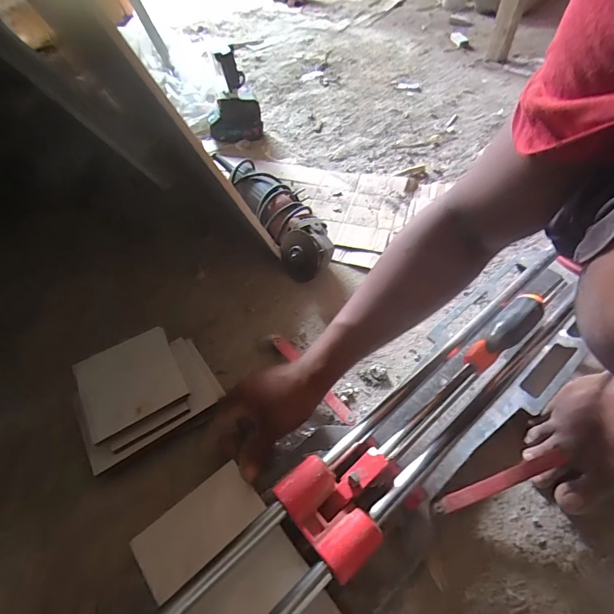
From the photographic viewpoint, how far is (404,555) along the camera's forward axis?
33.8 cm

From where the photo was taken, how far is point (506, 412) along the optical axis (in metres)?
0.417

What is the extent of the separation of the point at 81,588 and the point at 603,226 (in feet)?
1.603

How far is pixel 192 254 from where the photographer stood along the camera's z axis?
714 millimetres

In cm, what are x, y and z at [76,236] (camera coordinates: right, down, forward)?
(-43.9, -13.4, 71.7)

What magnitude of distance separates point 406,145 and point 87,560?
34.38 inches

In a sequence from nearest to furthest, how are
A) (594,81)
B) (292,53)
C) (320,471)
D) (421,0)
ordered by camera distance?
1. (594,81)
2. (320,471)
3. (292,53)
4. (421,0)

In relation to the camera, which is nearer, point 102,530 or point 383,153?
point 102,530

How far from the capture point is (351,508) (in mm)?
302

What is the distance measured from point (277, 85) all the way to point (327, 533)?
114.8 centimetres

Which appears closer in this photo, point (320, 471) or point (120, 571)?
point (320, 471)

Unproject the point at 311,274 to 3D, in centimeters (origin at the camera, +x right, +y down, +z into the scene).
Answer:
(0.7, -4.7, 54.5)

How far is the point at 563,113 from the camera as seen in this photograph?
0.194m

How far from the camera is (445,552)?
1.151 ft

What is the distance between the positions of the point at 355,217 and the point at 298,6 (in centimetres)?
139.9

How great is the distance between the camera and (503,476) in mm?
368

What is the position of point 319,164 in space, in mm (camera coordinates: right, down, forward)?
(26, -302, 794)

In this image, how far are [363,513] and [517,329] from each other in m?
0.239

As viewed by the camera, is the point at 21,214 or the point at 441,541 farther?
the point at 21,214

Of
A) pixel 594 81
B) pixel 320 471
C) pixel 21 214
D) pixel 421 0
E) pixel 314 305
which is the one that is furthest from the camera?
pixel 421 0

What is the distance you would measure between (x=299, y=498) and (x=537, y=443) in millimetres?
273

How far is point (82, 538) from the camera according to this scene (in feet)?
1.222

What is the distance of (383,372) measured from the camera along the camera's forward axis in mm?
468
